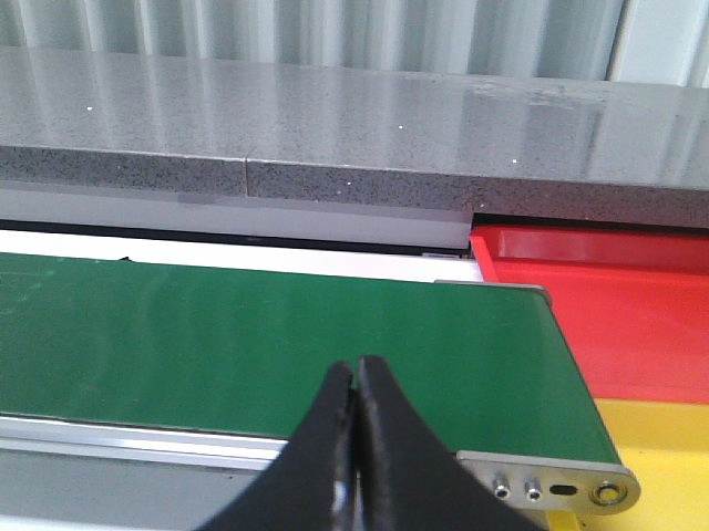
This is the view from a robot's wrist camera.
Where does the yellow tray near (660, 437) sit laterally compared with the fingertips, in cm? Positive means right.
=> 18.4
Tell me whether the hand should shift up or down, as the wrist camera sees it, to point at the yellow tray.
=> down
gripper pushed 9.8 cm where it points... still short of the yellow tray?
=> Yes.
